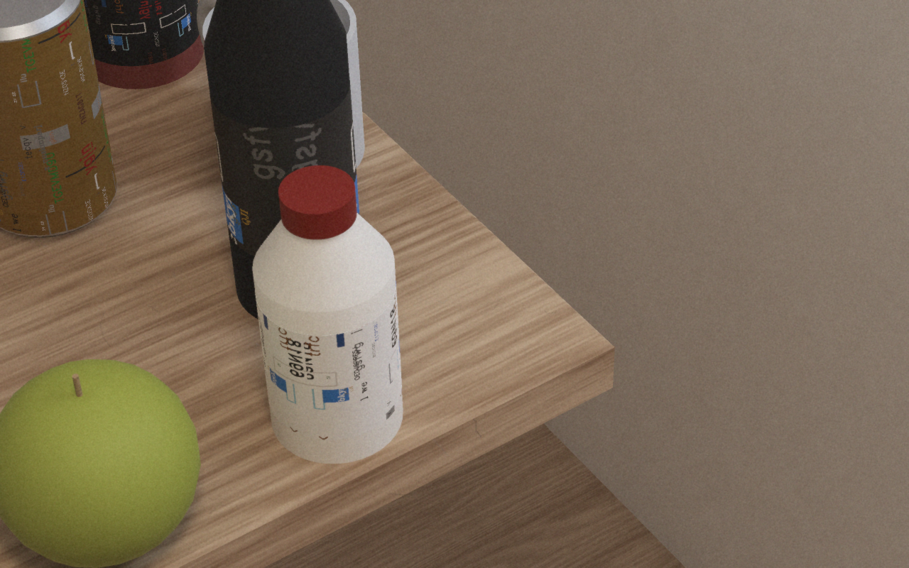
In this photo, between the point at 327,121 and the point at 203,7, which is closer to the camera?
the point at 327,121

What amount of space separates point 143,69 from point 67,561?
341 millimetres

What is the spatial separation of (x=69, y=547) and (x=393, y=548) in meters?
0.88

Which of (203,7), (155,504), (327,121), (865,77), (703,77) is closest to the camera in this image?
(155,504)

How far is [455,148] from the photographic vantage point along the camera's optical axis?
161.9cm

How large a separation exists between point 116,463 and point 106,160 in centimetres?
23.8

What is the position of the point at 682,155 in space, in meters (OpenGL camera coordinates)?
(0.159, 0.090, -1.318)

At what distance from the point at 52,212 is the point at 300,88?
0.18 m

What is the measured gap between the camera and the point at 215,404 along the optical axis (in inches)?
32.59

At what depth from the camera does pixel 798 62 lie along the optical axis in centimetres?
116.3

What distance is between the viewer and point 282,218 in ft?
2.42

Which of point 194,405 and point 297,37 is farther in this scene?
point 194,405

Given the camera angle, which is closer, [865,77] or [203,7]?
[203,7]

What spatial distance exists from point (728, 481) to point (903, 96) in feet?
1.45

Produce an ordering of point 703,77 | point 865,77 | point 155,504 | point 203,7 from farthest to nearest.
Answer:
point 703,77, point 865,77, point 203,7, point 155,504

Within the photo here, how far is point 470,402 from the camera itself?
82.5 centimetres

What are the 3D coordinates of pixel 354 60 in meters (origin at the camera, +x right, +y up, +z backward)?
(-0.048, 0.108, -0.910)

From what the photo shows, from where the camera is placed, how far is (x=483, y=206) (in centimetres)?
161.9

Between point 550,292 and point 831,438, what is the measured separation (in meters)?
0.49

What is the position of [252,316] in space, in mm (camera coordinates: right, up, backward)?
(-93, -15, -869)

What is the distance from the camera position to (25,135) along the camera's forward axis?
2.842ft

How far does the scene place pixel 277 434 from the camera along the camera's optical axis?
80.9 cm

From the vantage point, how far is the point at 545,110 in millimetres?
1459
